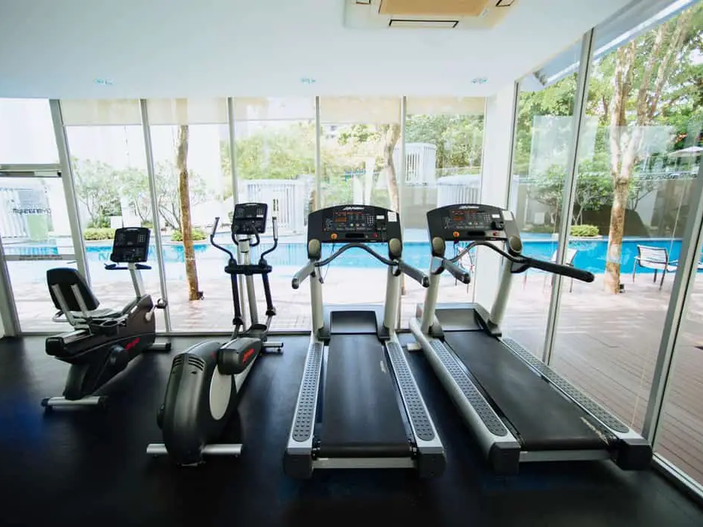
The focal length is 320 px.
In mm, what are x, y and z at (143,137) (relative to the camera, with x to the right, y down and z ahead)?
(-2570, -1559, 3867)

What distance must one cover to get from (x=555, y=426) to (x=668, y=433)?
1076 millimetres

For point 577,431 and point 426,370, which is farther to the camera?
point 426,370

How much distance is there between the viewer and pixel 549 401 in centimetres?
239

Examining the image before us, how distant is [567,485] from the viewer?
6.65ft

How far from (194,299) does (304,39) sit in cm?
375

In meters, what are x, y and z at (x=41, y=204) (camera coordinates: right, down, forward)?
(-4.16, -0.80, 4.16)

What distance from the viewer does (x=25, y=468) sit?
213cm

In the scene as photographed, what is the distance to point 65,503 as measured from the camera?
189cm

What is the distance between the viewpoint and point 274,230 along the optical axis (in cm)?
358

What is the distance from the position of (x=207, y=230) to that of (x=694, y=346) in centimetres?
595

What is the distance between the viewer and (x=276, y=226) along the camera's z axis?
3.62 m

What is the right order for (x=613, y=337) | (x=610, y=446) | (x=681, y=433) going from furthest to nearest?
(x=613, y=337), (x=681, y=433), (x=610, y=446)

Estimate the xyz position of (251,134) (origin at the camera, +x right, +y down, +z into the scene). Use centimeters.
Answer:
(-127, -162, 400)

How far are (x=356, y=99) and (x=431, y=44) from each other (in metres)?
1.53

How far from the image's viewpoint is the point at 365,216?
10.3ft

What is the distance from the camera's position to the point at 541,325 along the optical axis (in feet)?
11.5

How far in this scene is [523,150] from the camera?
375cm

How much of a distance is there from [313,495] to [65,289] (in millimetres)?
2727

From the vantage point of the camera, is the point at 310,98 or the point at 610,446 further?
the point at 310,98

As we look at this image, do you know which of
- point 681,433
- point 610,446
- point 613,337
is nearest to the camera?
point 610,446

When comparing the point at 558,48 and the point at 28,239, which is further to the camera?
the point at 28,239

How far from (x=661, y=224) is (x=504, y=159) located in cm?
178
